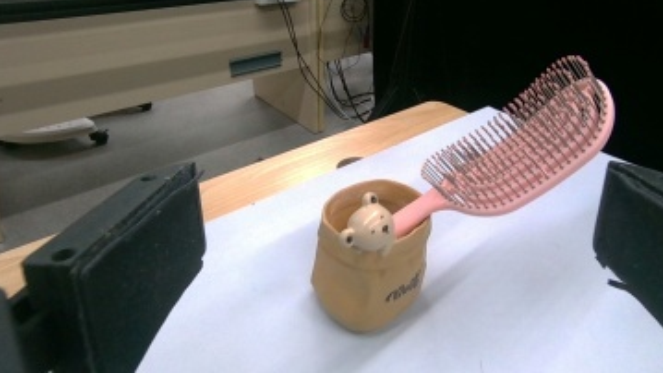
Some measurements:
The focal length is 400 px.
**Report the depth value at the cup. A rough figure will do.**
Approximately 10 inches.

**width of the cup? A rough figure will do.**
Approximately 3 inches.

